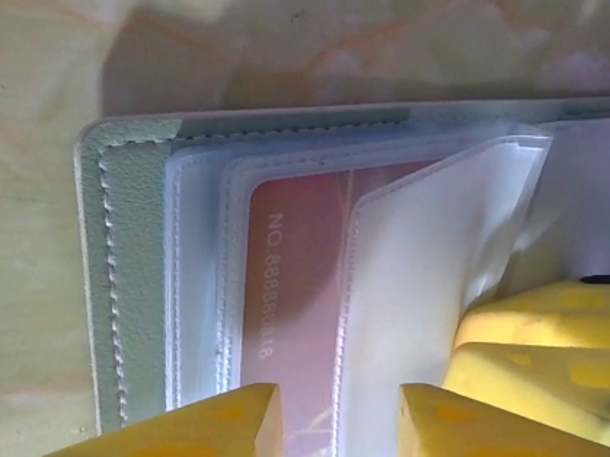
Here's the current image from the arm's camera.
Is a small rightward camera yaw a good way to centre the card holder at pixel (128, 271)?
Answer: No
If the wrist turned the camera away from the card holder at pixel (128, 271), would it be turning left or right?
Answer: Right
